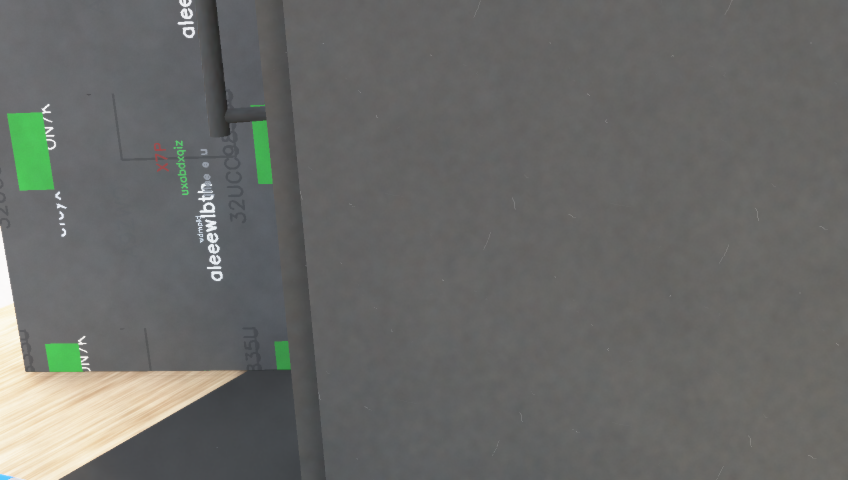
How far does the surface at (272, 314) lie from the point of view of this shot? -> 0.817 m
What's the camera's distance to the surface at (822, 394)? -> 0.461 m
camera to the surface at (238, 61) distance pls -> 0.764 m
